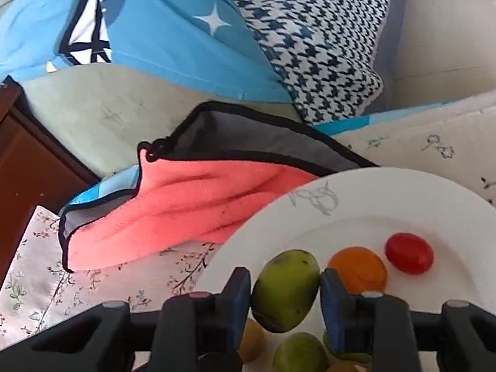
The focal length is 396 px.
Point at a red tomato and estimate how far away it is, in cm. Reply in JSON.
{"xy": [408, 252], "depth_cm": 18.4}
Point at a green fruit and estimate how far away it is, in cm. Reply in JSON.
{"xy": [285, 287], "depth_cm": 12.2}
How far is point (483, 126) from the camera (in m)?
0.229
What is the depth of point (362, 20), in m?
0.590
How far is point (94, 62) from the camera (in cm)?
32.1
